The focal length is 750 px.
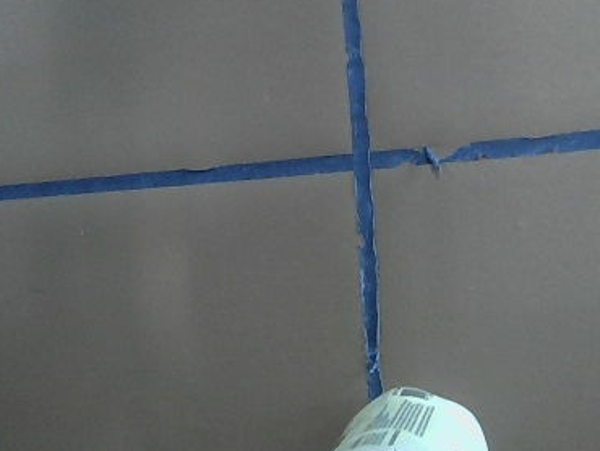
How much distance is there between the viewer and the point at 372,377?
41.3 centimetres

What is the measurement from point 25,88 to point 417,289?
279mm

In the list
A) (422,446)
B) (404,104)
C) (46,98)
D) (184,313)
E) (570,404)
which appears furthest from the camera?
(46,98)

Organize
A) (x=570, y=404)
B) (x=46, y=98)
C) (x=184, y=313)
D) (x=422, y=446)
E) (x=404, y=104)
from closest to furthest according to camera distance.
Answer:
(x=422, y=446)
(x=570, y=404)
(x=404, y=104)
(x=184, y=313)
(x=46, y=98)

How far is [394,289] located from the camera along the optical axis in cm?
41.2

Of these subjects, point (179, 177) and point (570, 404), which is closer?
point (570, 404)

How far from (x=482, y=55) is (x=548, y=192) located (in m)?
0.081

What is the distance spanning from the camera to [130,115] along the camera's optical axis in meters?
0.456

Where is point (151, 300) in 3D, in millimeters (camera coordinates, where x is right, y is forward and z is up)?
(-89, 448, -45)

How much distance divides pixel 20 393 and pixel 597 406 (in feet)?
1.097

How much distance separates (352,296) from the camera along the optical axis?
1.368 ft

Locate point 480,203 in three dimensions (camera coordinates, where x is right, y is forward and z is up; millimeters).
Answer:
(96, 402, 12)

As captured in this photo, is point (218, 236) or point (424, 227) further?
point (218, 236)

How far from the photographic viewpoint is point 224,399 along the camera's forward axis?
0.434 m

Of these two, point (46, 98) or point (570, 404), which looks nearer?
point (570, 404)

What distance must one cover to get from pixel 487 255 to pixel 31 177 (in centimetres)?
28.3

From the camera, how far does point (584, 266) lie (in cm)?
38.8

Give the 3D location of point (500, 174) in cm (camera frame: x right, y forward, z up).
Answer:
(10.5, 40.0, 2.7)

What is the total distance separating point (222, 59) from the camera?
0.442m

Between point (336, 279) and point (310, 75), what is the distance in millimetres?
117

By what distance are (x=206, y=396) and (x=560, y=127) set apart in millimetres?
245

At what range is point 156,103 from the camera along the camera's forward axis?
452 millimetres

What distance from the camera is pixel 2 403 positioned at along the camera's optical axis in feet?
1.545
